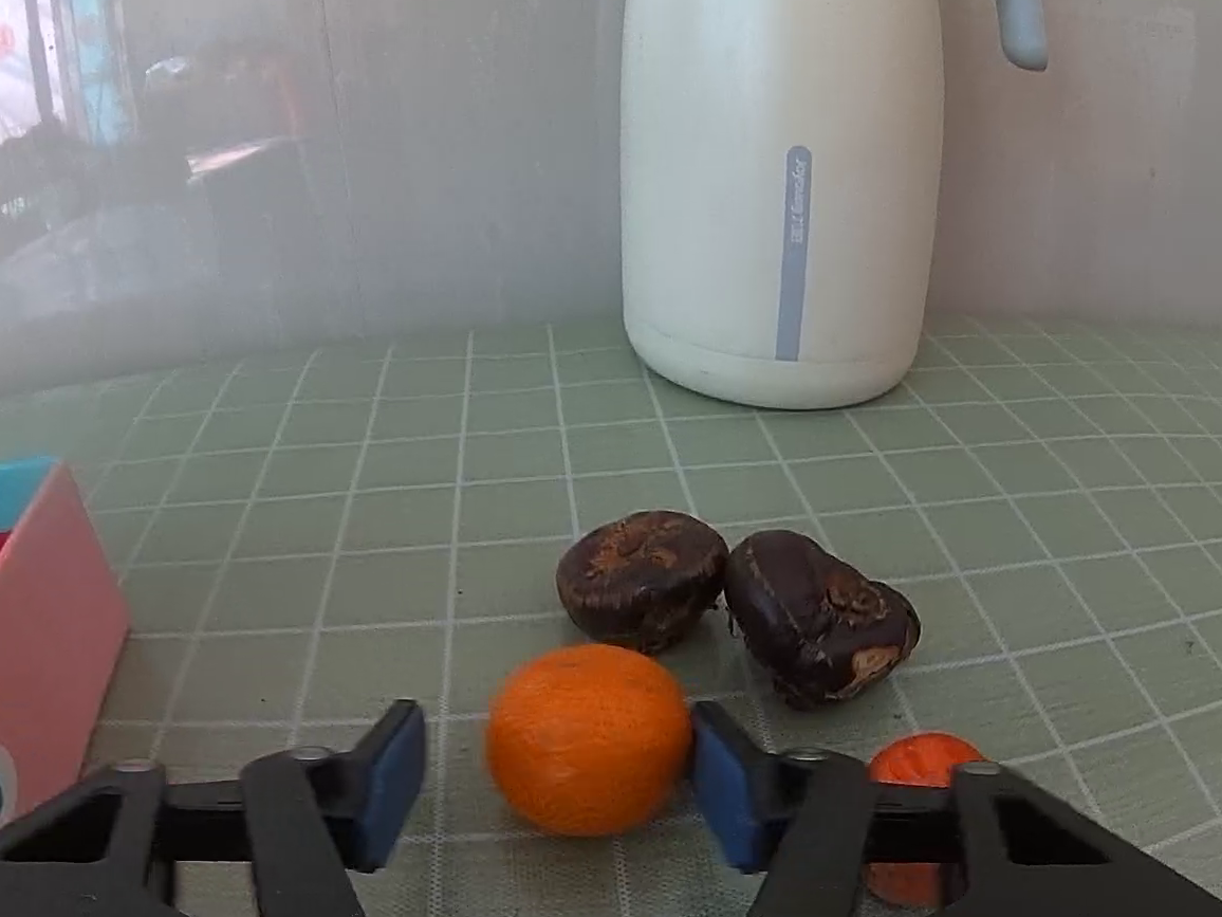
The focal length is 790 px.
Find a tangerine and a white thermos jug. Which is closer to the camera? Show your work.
Tangerine: pixel (589, 735), depth ~ 13.4 cm
White thermos jug: pixel (779, 148), depth ~ 23.1 cm
Depths: 13.4 < 23.1
Answer: tangerine
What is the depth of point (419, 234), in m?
0.368
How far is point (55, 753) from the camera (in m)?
0.150
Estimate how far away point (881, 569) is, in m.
0.212
